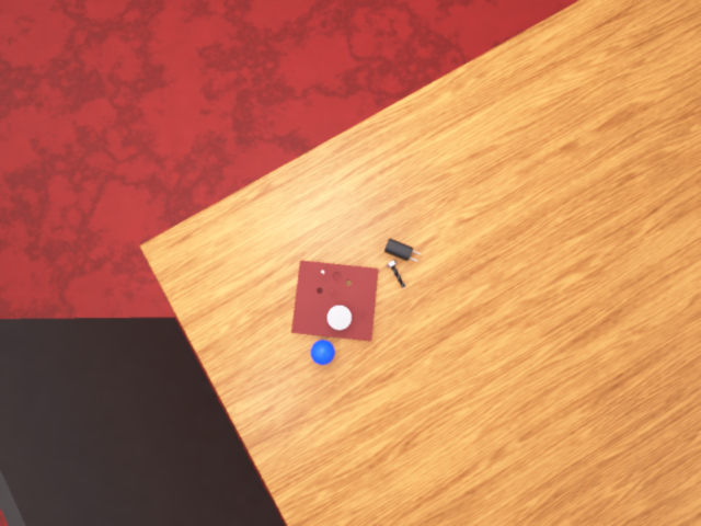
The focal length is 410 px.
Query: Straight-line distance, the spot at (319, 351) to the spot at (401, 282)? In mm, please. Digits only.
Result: 177
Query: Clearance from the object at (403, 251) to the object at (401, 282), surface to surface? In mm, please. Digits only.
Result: 6
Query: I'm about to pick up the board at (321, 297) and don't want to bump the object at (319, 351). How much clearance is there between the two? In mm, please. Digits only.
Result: 7
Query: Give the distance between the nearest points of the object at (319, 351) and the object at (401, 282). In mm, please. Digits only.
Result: 148
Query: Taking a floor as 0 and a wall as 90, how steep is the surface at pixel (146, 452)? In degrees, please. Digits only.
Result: 90
